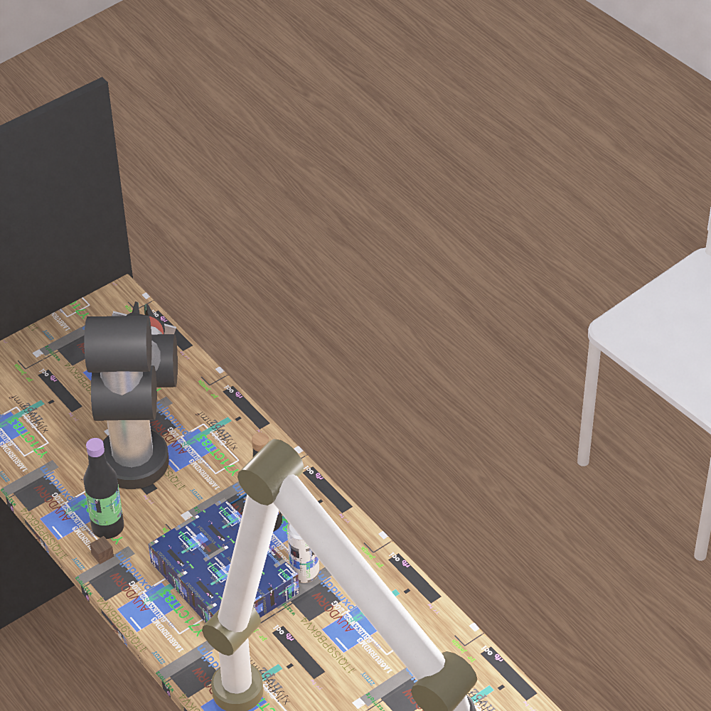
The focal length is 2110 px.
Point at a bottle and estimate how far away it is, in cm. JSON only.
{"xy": [102, 493], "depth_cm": 375.1}
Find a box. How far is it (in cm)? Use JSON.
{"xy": [208, 560], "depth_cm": 373.9}
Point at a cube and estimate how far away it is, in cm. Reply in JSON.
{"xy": [102, 549], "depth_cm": 379.3}
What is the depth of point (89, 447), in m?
3.693
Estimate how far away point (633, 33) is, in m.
6.185
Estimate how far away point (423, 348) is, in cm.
533.8
